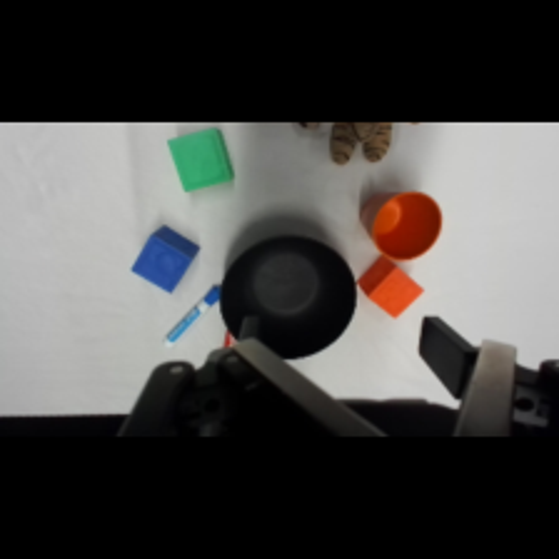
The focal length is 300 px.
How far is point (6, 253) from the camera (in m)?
0.404
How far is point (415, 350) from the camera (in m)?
0.497
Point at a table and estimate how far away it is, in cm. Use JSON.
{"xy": [76, 250], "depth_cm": 40.9}
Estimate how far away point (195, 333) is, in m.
0.463
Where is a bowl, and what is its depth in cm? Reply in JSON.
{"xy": [290, 298], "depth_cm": 44.5}
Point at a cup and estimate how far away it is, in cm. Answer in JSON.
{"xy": [405, 223], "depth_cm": 40.2}
